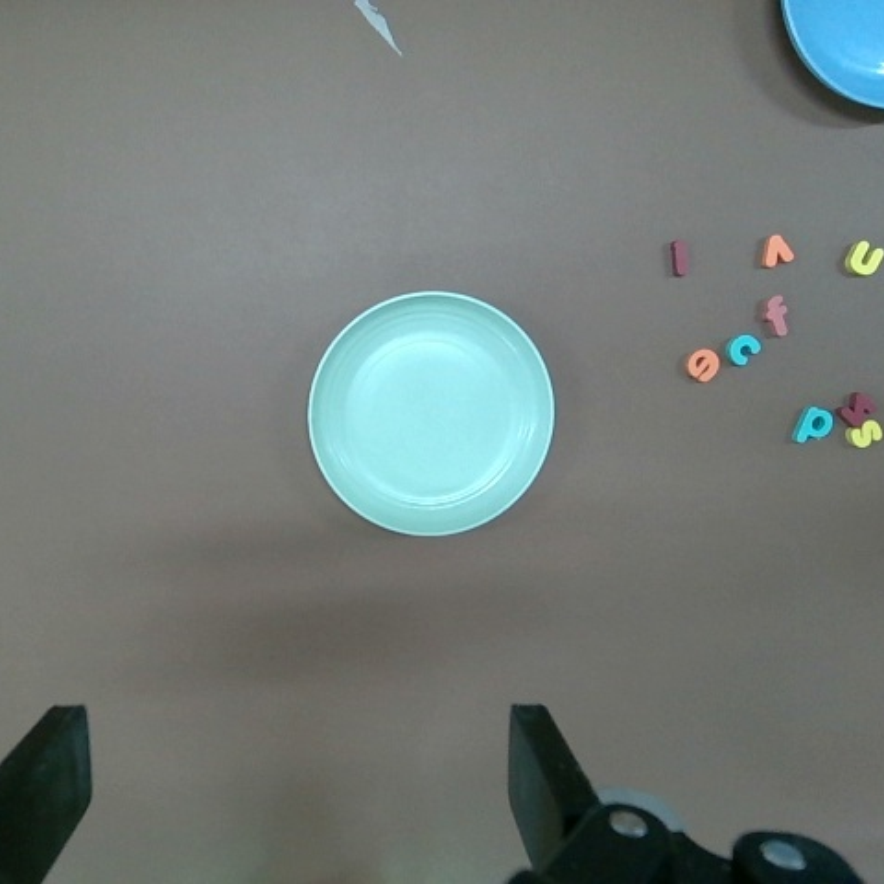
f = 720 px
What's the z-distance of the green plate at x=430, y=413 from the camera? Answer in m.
0.590
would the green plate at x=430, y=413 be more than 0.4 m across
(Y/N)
N
